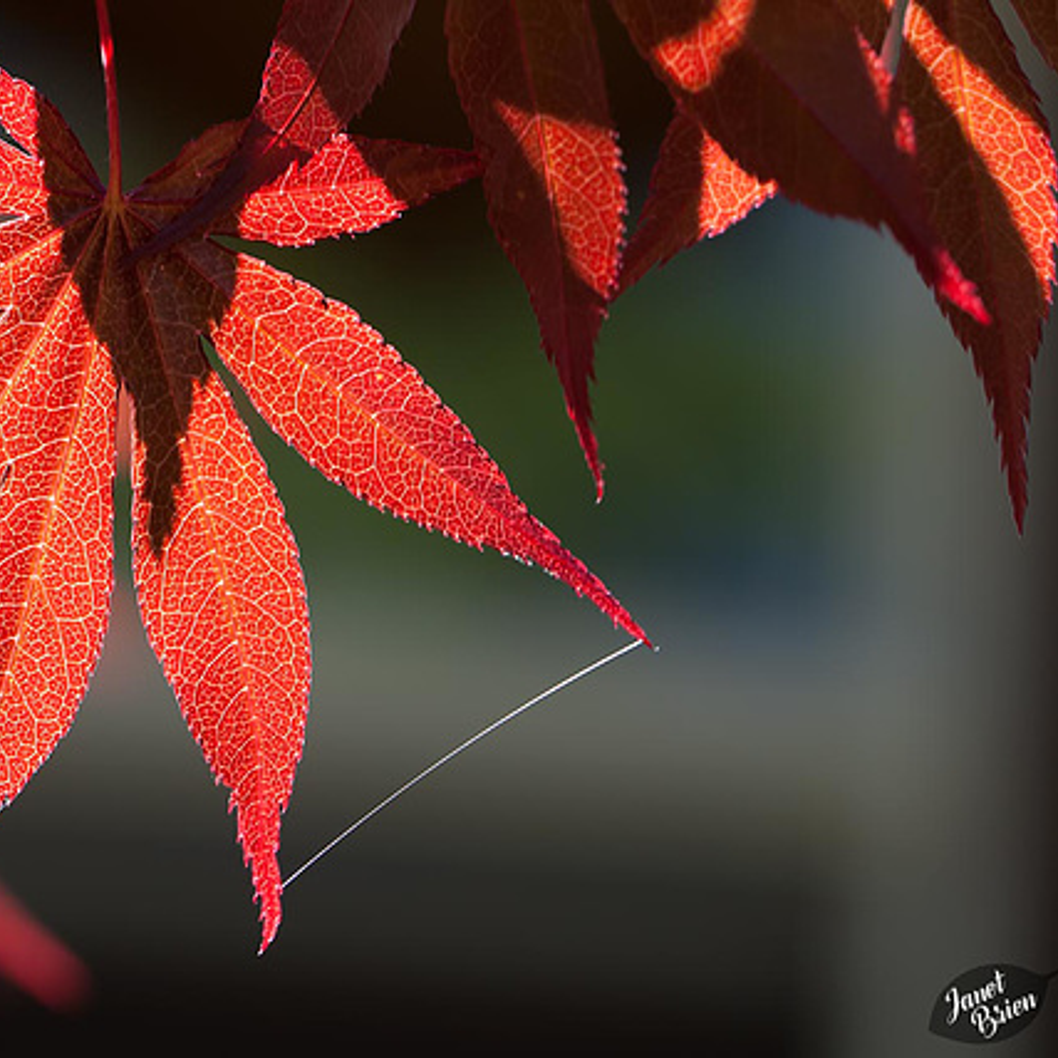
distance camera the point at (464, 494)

4.7 cm

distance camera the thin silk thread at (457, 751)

11.6 cm

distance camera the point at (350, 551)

11.5 cm

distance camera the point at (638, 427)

11.6 cm

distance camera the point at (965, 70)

4.6 cm

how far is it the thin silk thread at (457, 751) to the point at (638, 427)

2.4 cm

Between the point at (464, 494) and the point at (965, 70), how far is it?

1.7 cm

